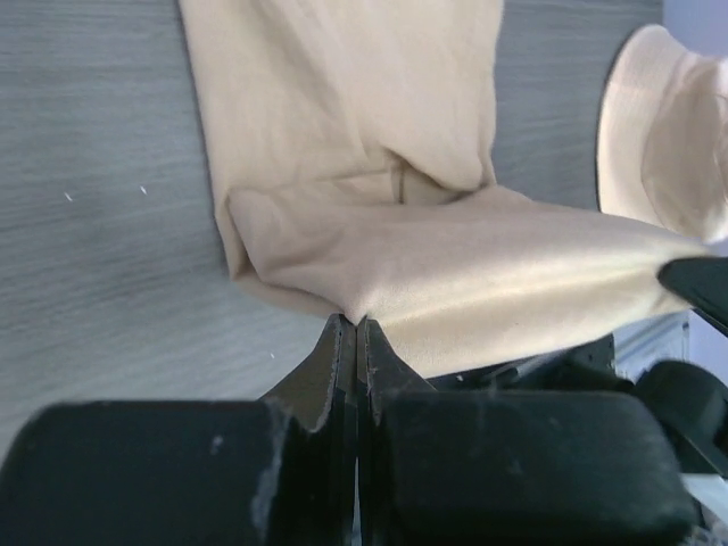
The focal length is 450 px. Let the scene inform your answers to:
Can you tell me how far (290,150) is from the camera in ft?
0.89

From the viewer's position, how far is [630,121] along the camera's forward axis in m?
0.47

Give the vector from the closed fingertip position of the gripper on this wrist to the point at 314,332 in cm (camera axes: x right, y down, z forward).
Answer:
(-3.1, 2.1, 15.4)

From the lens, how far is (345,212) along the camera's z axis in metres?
0.28

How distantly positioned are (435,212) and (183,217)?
160mm

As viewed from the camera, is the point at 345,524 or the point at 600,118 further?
the point at 600,118

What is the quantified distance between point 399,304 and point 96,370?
0.18 m

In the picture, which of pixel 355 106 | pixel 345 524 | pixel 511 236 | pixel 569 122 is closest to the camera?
pixel 345 524

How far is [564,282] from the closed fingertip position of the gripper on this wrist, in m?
0.12

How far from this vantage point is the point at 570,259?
20.9 cm

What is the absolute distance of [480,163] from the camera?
34.9 centimetres

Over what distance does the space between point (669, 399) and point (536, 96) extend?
11.06 inches

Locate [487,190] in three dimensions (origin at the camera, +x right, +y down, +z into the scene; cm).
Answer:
(9.5, -6.6, 34.8)

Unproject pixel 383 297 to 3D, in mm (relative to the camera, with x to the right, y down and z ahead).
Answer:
(6, 7, 150)

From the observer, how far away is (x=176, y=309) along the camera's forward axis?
25.3cm

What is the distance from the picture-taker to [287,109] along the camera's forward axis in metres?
0.27

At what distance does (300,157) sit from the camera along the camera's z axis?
0.904 feet

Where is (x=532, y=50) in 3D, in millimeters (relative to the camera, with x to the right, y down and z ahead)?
(151, -203, 399)

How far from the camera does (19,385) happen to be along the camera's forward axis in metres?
0.22

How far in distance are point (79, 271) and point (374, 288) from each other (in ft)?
0.55

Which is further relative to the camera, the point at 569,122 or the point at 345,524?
the point at 569,122

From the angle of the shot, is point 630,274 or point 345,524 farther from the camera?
point 630,274

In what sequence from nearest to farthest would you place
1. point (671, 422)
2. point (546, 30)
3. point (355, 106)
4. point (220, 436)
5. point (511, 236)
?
1. point (220, 436)
2. point (511, 236)
3. point (355, 106)
4. point (671, 422)
5. point (546, 30)

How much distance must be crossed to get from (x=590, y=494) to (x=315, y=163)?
268mm

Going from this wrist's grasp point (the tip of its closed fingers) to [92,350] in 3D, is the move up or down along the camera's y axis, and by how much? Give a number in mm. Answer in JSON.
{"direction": "down", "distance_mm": 21}

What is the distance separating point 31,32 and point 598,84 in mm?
482

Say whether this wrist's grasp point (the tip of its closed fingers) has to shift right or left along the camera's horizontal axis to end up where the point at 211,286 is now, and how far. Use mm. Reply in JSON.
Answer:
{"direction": "left", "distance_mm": 87}
